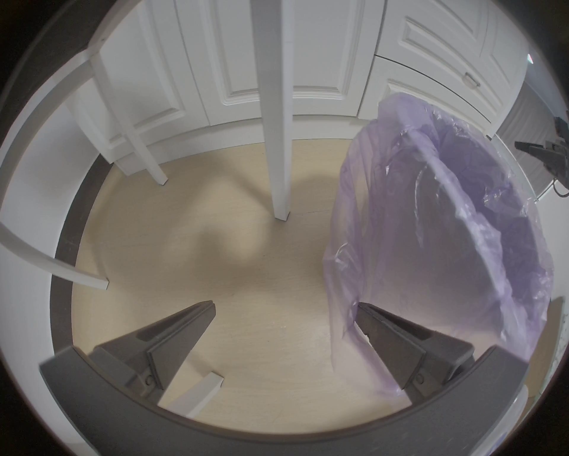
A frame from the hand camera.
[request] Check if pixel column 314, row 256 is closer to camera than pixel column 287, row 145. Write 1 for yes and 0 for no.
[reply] 0
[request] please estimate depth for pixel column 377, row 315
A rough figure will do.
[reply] ~7 cm
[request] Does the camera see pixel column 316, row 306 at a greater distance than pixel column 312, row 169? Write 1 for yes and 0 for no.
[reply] 0
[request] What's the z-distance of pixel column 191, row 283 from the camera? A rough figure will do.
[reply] ~25 cm
